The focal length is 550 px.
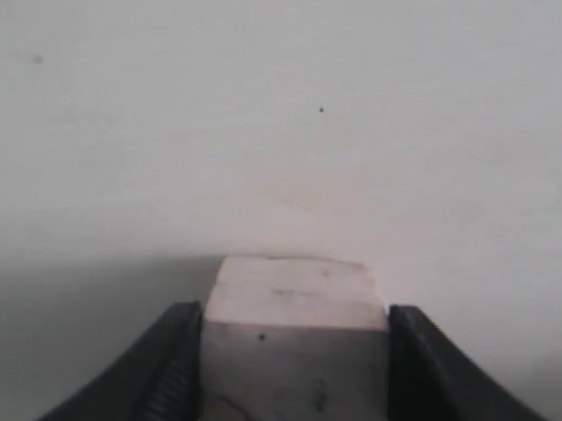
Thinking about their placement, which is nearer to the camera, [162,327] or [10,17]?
[162,327]

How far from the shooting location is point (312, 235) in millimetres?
158

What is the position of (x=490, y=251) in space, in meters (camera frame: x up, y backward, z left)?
(-0.011, -0.155, -0.058)

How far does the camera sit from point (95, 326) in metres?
0.173

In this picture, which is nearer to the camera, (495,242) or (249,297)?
(249,297)

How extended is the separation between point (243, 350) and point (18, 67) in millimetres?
100

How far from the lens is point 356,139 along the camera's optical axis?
149mm

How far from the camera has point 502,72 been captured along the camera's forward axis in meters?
0.141

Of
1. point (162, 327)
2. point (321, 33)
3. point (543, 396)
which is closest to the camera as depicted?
point (162, 327)

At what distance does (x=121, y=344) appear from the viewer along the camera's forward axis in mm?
174

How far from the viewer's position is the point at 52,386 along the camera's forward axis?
0.591ft

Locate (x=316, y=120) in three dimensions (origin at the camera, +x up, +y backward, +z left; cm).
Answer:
(2.4, -14.9, -0.9)

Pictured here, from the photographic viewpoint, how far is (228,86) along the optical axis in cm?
14.8

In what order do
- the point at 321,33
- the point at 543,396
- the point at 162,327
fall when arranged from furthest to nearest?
the point at 543,396 → the point at 321,33 → the point at 162,327

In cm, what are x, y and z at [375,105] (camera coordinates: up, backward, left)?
(2.8, -14.6, -2.5)

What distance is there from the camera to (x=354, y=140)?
5.88 inches

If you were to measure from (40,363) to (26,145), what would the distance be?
69mm

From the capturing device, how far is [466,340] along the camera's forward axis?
0.534 ft

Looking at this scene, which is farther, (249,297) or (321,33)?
(321,33)

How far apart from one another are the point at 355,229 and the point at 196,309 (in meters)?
0.059

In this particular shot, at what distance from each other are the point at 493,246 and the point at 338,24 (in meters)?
0.074

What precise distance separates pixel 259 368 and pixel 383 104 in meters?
0.083

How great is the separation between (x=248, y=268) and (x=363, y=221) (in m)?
0.037
